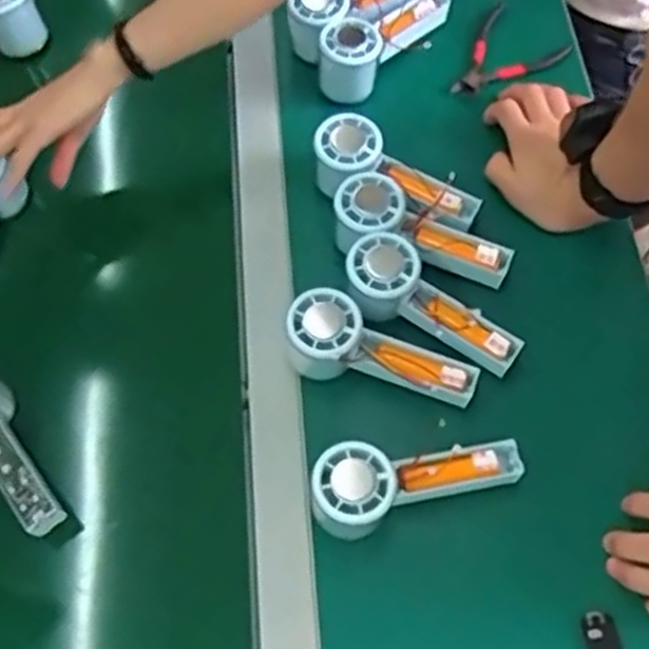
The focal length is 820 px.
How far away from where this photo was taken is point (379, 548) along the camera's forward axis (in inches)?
23.92

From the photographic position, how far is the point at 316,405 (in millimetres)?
665

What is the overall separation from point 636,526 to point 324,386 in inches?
10.07

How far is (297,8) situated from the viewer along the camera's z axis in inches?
30.39

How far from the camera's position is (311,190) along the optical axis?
2.469 ft

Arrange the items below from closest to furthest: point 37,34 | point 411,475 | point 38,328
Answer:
1. point 411,475
2. point 38,328
3. point 37,34

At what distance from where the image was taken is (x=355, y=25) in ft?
2.51

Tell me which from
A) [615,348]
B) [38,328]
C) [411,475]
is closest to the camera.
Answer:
[411,475]

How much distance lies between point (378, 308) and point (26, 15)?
1.586 feet

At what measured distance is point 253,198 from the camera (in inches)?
29.64

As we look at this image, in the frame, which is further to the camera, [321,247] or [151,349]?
[151,349]

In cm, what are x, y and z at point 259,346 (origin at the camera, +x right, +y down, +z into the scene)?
(-5.4, 1.8, 68.4)

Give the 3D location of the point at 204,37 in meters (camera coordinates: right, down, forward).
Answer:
(-0.101, -0.240, 0.686)

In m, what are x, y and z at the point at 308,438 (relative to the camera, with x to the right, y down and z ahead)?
(-0.013, 0.090, 0.651)

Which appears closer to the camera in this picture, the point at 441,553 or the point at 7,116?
the point at 441,553

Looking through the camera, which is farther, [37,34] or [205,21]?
[37,34]

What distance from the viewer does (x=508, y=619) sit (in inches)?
22.87

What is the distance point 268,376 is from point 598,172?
304 millimetres

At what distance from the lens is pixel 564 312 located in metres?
0.68

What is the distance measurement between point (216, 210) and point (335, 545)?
427 millimetres

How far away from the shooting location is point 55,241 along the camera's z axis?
0.79 m

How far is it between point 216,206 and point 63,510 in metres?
0.39

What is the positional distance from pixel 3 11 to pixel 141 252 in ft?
0.90
